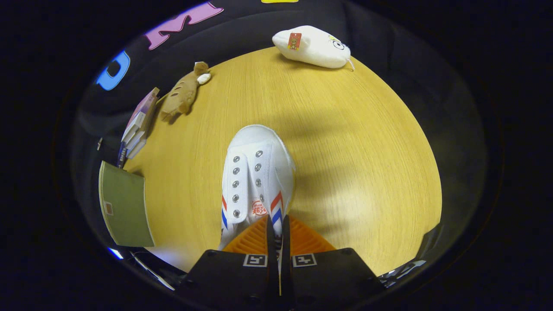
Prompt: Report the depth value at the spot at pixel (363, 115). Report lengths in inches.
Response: 8.4 in

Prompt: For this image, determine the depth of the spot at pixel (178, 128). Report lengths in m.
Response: 0.300 m

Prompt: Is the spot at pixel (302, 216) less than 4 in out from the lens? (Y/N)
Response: N

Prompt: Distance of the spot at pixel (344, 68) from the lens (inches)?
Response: 10.4 in

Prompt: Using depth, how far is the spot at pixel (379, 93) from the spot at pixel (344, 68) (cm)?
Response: 12.6 cm

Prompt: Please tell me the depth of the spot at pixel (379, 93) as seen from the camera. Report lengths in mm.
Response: 224 mm

